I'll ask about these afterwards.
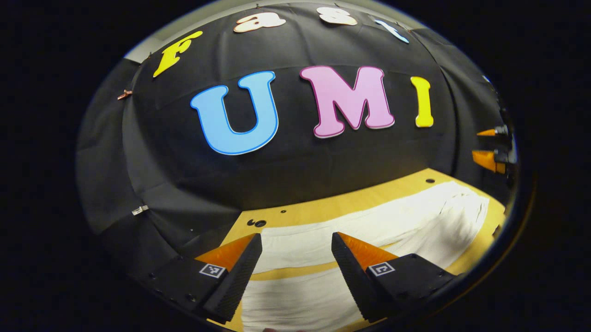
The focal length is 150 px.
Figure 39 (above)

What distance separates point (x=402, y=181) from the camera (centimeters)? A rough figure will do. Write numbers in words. sixty-one centimetres
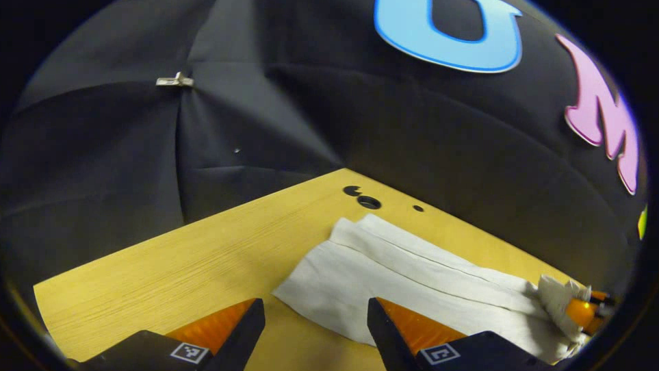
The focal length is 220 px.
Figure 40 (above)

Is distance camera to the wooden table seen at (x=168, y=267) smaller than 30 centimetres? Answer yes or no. yes
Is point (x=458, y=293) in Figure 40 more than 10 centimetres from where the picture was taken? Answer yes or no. yes
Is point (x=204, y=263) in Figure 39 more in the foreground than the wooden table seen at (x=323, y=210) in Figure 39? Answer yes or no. yes
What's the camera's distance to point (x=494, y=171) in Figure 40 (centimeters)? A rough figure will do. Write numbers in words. thirty-four centimetres
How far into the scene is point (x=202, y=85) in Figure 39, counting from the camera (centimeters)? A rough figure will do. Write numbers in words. thirty-eight centimetres
